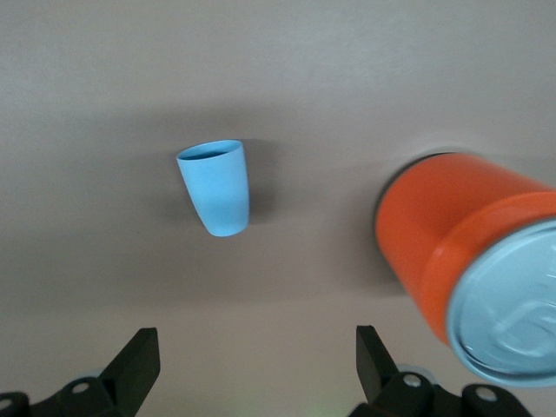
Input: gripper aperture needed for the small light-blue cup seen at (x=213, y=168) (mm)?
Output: around 71 millimetres
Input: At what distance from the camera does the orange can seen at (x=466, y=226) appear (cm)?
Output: around 28.5 centimetres
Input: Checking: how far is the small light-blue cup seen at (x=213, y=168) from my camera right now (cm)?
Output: around 38.1 centimetres
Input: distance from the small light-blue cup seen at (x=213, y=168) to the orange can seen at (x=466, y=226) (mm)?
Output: around 260 millimetres
